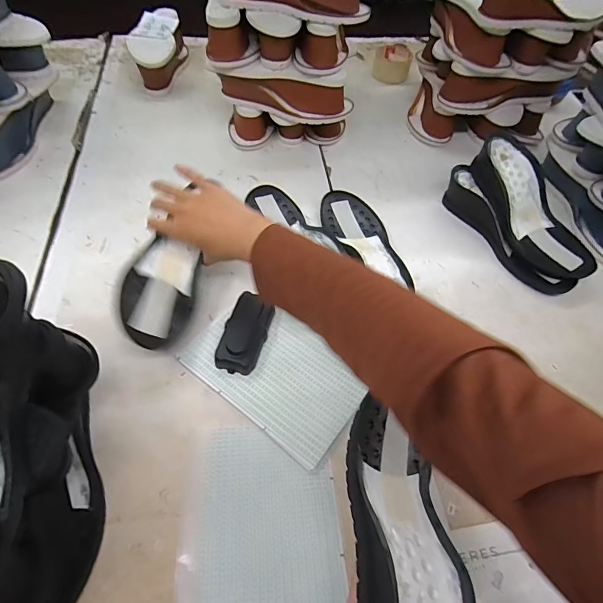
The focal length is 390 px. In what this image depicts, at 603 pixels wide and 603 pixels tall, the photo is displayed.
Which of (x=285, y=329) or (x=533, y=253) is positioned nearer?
(x=285, y=329)

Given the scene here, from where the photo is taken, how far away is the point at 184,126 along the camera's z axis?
73.5cm

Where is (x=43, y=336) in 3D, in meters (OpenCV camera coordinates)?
(-0.219, 0.029, 0.331)

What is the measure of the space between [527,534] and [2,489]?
1.057 feet

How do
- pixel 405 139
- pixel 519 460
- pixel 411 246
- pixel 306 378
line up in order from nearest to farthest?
1. pixel 519 460
2. pixel 306 378
3. pixel 411 246
4. pixel 405 139

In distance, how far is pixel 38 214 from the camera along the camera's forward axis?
0.594 meters

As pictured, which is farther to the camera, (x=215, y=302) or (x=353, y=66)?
(x=353, y=66)

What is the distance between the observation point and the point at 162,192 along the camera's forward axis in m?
0.476

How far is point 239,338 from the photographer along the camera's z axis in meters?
0.467

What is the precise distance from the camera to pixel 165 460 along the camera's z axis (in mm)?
407

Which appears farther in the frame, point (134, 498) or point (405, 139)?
point (405, 139)

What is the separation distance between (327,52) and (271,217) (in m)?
0.284

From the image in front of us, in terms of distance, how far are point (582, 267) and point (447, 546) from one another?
0.455 m

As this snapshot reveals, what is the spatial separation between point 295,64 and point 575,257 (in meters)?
0.529

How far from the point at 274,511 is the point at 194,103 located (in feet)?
2.476

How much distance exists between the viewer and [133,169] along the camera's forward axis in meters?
0.666

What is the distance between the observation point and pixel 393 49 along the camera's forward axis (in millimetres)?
909

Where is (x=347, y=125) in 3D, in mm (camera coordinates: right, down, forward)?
(92, -355, 783)

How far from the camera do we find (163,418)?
0.433 m

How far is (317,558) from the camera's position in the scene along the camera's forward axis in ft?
1.205

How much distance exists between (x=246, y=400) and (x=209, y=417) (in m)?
0.044

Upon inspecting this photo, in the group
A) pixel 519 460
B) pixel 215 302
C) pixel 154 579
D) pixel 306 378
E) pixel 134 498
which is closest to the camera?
pixel 519 460

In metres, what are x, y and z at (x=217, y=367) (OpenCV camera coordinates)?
(-0.100, 0.079, 0.464)
